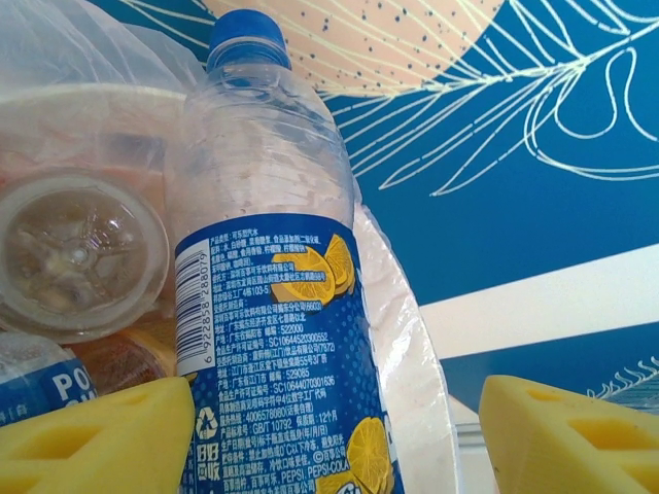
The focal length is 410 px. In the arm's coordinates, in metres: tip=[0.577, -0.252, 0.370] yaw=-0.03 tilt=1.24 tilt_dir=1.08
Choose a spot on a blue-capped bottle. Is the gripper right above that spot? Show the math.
Blue-capped bottle: pixel (273, 345)
Going straight down, the gripper lands at: (336, 397)
Error right in the picture ≈ -0.015 m
Error up in the picture ≈ 0.011 m
Picture right, in the arm's axes = (cos(yaw), sin(yaw)) = (cos(-0.03), sin(-0.03)) = (1.000, -0.030)
Picture up, in the arm's axes = (-sin(yaw), cos(yaw)) = (0.030, 1.000)
Move = error right · picture right + error up · picture up = -0.015 · (1.000, -0.030) + 0.011 · (0.030, 1.000) = (-0.015, 0.011) m
New position = tip + move = (0.577, -0.252) + (-0.015, 0.011) = (0.562, -0.241) m
Length of the move = √((-0.015)² + 0.011²) = 0.019 m
Lined up (within 0.02 m)? 0.019 < 0.02, so yes
